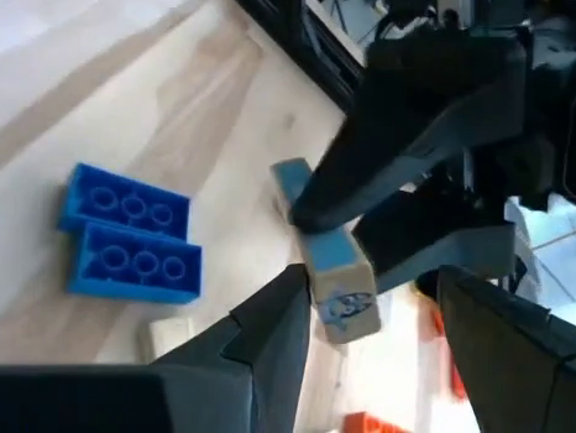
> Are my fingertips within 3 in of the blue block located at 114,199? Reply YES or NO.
NO
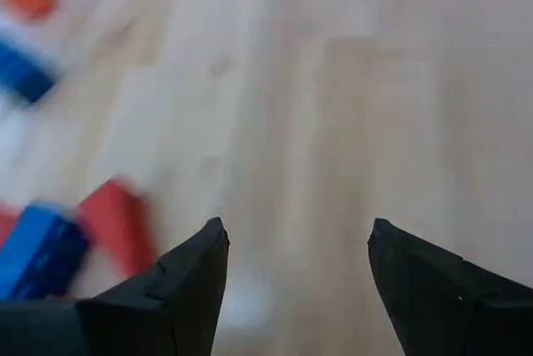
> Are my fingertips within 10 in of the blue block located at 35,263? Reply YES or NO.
YES
